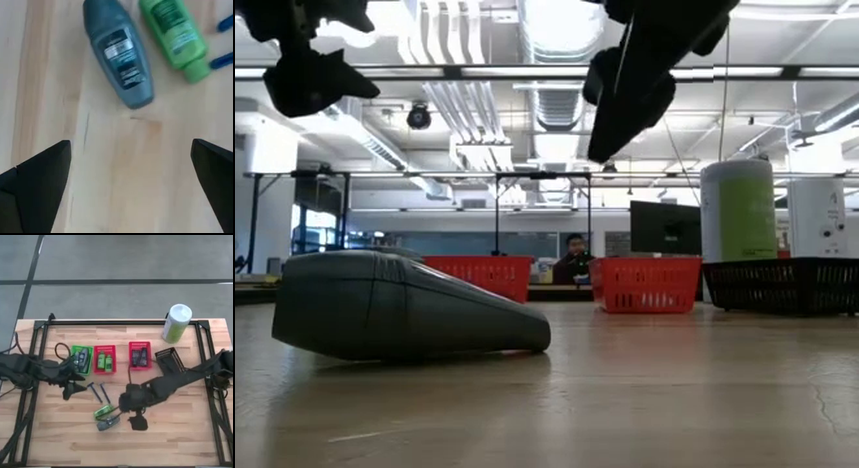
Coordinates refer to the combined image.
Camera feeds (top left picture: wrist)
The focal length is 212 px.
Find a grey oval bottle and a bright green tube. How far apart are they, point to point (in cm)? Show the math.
Grey oval bottle: at (118, 52), depth ≈ 18.8 cm
Bright green tube: at (175, 32), depth ≈ 19.2 cm
Difference in the image plane ≈ 5.5 cm
Depth difference = 19.2 - 18.8 = 0.4 cm
Straight-line distance = √(difference in the image plane² + depth difference²) = √(5.5² + 0.4²) = 5.5 cm
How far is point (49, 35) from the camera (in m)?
0.240
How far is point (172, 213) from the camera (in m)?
0.204
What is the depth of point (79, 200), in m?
0.219
